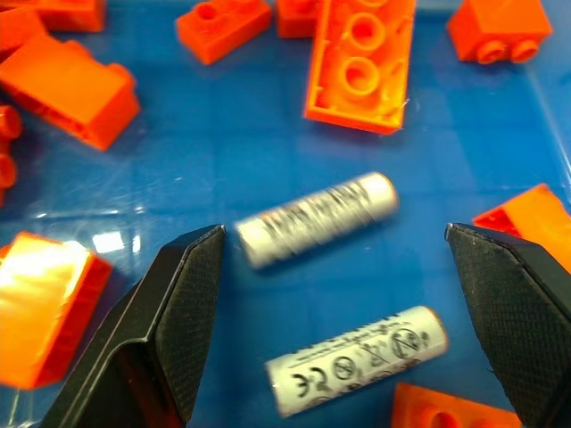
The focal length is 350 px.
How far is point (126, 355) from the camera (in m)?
0.056
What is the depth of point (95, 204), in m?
0.105
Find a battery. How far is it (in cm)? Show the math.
Position in the image: (314, 374)
Edge pixels: (347, 332), (366, 383)
Span in the image = √((366 − 347)² + (383 − 332)²) = 54 px
Physical span ≈ 1.4 cm
Distance = focal length × physical span / span in the image = 350 × 1.4 / 54 = 9.1 cm
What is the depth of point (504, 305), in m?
0.075
